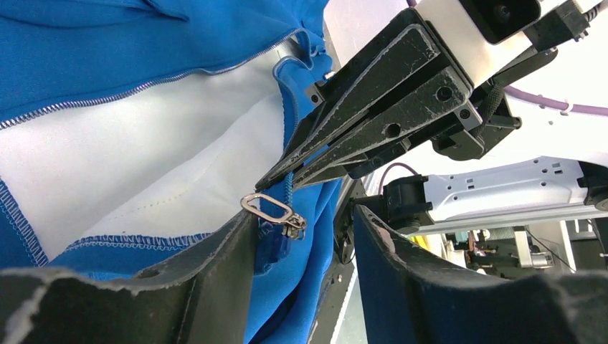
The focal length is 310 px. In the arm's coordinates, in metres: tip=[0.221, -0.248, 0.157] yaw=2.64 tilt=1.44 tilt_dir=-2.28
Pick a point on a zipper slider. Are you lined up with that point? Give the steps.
Zipper slider: pixel (292, 221)
Where the gripper would land if lowered vertically: (298, 213)
Gap right in the picture ≈ -0.003 m
Gap up in the picture ≈ -0.005 m
Picture right, in the arm's axes = (cos(yaw), sin(yaw)) = (cos(2.64), sin(2.64)) = (-0.877, 0.481)
Picture up, in the arm's axes = (-sin(yaw), cos(yaw)) = (-0.481, -0.877)
Move = gap right · picture right + gap up · picture up = -0.003 · (-0.877, 0.481) + (-0.005) · (-0.481, -0.877) = (0.005, 0.003) m
Goal = tip + move = (0.221, -0.248) + (0.005, 0.003) = (0.226, -0.245) m
Distance to move = √(0.005² + 0.003²) = 0.006 m
Lined up (within 0.02 m)? 0.006 < 0.02, so yes
